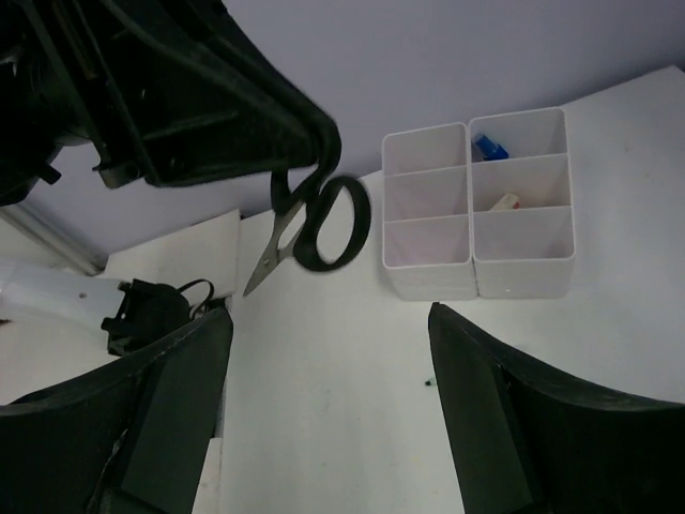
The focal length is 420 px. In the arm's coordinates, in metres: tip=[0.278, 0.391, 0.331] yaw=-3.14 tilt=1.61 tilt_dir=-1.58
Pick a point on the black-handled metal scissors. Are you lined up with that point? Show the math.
Black-handled metal scissors: pixel (303, 248)
Where the gripper would land, going straight down: (443, 507)
Gap right in the picture ≈ -0.012 m
Gap up in the picture ≈ 0.034 m
Picture right, in the arm's axes = (cos(yaw), sin(yaw)) = (cos(-3.14), sin(-3.14)) = (-1.000, -0.002)
Picture up, in the arm's axes = (-sin(yaw), cos(yaw)) = (0.002, -1.000)
Move = gap right · picture right + gap up · picture up = -0.012 · (-1.000, -0.002) + 0.034 · (0.002, -1.000) = (0.012, -0.034) m
Target = tip + move = (0.278, 0.391) + (0.012, -0.034) = (0.290, 0.357) m
Distance to move = √(0.012² + (-0.034)²) = 0.036 m
Lined up (within 0.02 m)? 0.036 ≥ 0.02, so no
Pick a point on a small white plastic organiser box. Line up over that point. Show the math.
Small white plastic organiser box: pixel (451, 248)
Where the gripper would land, going straight down: (443, 507)
Gap right in the picture ≈ 0.053 m
Gap up in the picture ≈ 0.237 m
Picture right, in the arm's axes = (cos(yaw), sin(yaw)) = (cos(-3.14), sin(-3.14)) = (-1.000, -0.002)
Picture up, in the arm's axes = (-sin(yaw), cos(yaw)) = (0.002, -1.000)
Move = gap right · picture right + gap up · picture up = 0.053 · (-1.000, -0.002) + 0.237 · (0.002, -1.000) = (-0.053, -0.237) m
Target = tip + move = (0.278, 0.391) + (-0.053, -0.237) = (0.225, 0.154) m
Distance to move = √((-0.053)² + (-0.237)²) = 0.243 m
Lined up before the move (within 0.02 m)? 0.243 ≥ 0.02, so no
